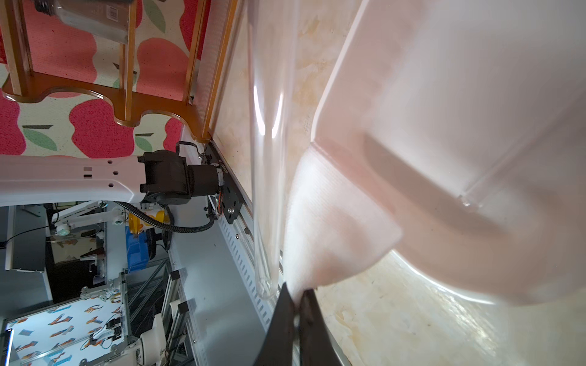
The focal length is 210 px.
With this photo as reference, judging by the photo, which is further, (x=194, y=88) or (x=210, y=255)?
(x=194, y=88)

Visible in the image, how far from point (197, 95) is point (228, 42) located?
0.667 ft

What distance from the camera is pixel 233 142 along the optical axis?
1.369ft

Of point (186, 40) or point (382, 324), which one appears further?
point (186, 40)

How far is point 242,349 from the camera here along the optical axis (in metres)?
0.411

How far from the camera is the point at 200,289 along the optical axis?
57.5cm

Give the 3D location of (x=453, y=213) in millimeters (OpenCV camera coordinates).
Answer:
(123, 26, 158)

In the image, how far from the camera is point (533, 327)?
133 mm

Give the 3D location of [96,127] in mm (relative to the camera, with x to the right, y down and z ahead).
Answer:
(-526, -121, 546)

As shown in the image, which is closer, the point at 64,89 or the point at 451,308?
the point at 451,308

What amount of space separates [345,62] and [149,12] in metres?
0.553

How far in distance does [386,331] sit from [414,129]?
183 millimetres

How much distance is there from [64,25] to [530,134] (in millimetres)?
725

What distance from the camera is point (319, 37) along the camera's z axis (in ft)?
0.827

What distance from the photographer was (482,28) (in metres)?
0.144

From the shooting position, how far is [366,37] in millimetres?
155

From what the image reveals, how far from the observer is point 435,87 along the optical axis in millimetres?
165
